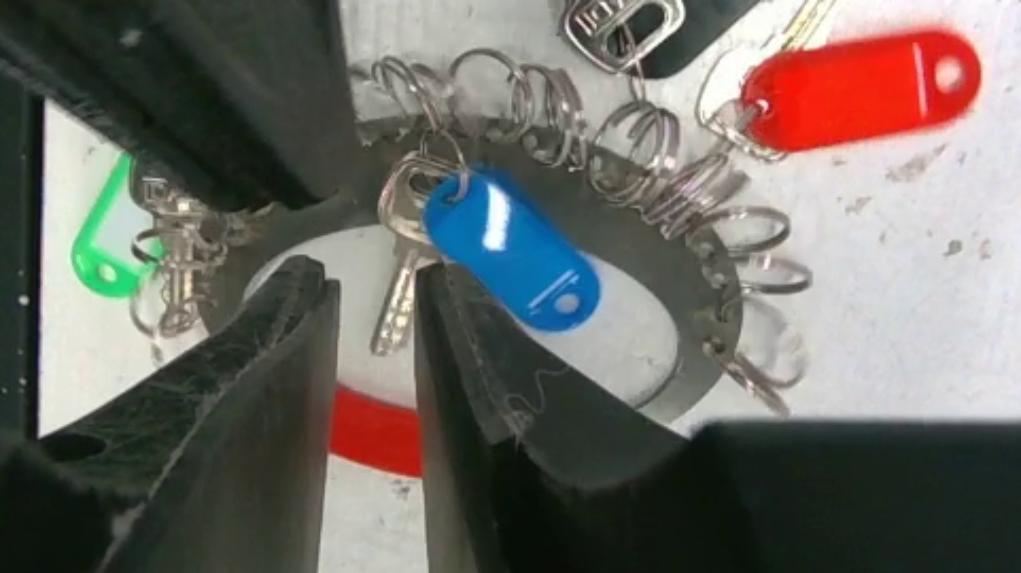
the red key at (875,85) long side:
46 mm
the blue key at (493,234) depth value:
220 mm
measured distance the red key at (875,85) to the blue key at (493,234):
89 mm
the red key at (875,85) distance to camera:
196 mm
